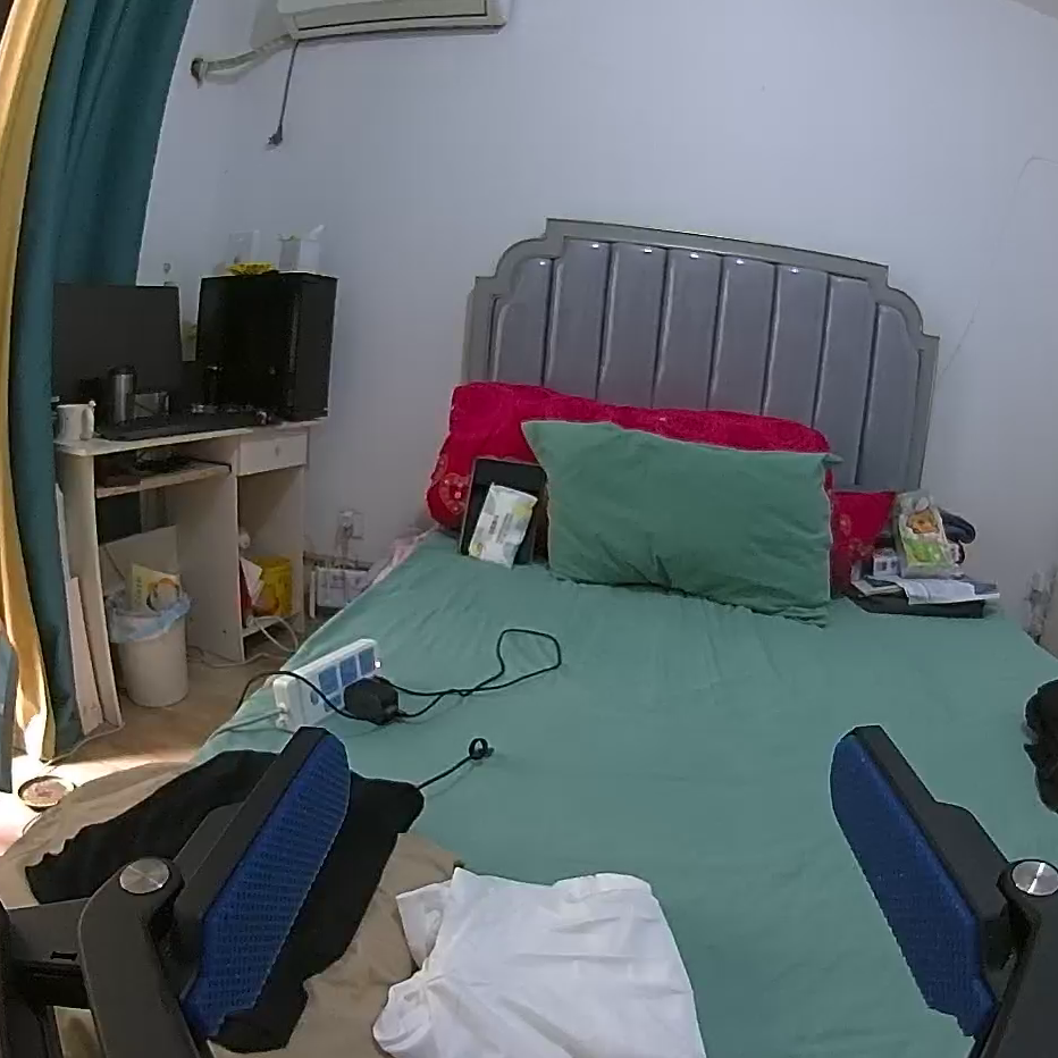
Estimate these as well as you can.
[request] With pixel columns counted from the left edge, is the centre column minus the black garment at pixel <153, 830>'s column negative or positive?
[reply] Positive
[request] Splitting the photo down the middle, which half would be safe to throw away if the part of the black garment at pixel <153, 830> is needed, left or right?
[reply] Right
